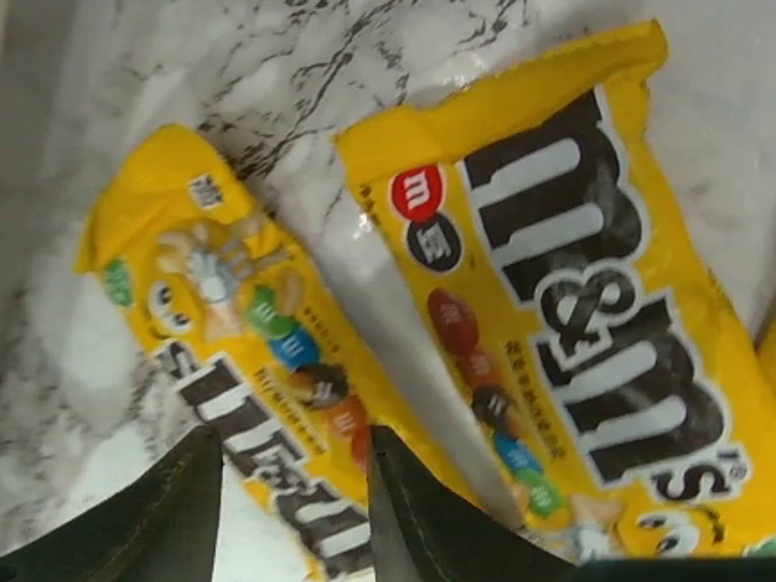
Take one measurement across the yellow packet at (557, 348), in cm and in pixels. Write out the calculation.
Physical size: about 5.3 cm
Edges: (456, 385), (720, 291)
Size in the image = sqrt((720 - 456)^2 + (385 - 291)^2) = 280 px
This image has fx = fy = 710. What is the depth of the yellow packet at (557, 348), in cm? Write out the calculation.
Distance = focal length * physical size / size in the image = 710 * 5.3 / 280 = 13.4 cm
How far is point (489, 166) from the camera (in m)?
0.125
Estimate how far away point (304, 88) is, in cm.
15.4
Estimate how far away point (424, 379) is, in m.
0.175
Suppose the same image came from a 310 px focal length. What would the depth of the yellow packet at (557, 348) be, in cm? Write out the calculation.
Distance = focal length * physical size / size in the image = 310 * 5.3 / 280 = 5.9 cm
